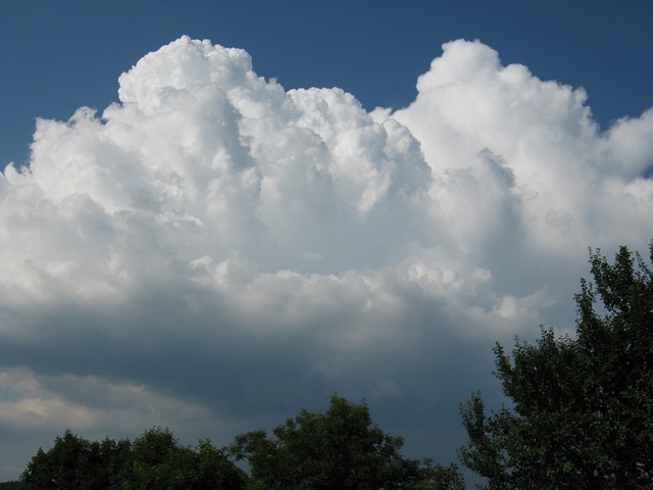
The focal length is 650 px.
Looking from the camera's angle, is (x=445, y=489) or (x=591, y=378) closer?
(x=591, y=378)

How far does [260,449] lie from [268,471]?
2474mm

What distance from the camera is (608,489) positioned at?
30812 mm

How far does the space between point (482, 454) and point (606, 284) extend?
11823 millimetres

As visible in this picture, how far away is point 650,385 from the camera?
3036 centimetres

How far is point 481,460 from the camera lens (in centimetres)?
3706

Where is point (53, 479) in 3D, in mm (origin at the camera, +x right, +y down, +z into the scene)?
(-32159, 27591, 77000)

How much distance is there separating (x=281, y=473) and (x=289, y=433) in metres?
3.83

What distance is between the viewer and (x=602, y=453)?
30797mm

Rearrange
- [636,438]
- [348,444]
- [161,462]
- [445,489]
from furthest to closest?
[161,462], [348,444], [445,489], [636,438]

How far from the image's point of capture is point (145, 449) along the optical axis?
244 feet

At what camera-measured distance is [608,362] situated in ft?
106

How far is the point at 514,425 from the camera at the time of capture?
115 feet

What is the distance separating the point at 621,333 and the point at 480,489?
38.8 ft

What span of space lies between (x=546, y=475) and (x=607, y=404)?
4.88 meters

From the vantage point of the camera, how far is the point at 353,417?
62.3 meters

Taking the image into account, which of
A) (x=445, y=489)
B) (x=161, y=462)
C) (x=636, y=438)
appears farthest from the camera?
(x=161, y=462)

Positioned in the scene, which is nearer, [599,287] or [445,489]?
[599,287]

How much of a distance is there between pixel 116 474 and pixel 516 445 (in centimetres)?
5684

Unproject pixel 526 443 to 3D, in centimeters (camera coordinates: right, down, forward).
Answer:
(1041, 1031, 3394)

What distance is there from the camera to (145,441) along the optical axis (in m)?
75.7

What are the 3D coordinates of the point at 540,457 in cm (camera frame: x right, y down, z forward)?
(1092, 1086, 3338)

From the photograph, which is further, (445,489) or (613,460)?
(445,489)
